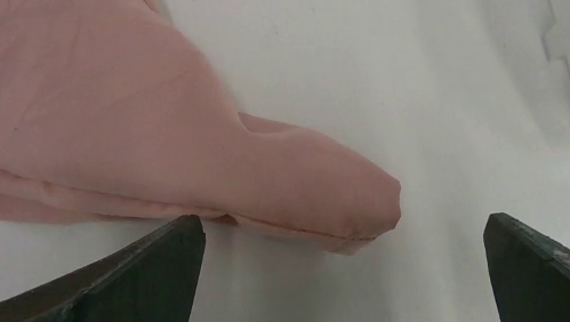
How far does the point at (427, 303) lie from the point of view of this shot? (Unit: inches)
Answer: 7.4in.
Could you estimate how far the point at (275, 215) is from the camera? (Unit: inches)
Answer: 6.0in.
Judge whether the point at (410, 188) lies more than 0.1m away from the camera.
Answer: Yes.
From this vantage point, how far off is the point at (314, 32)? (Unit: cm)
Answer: 23.0cm.
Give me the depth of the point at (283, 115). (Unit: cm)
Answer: 21.6cm.
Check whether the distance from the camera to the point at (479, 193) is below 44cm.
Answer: Yes.
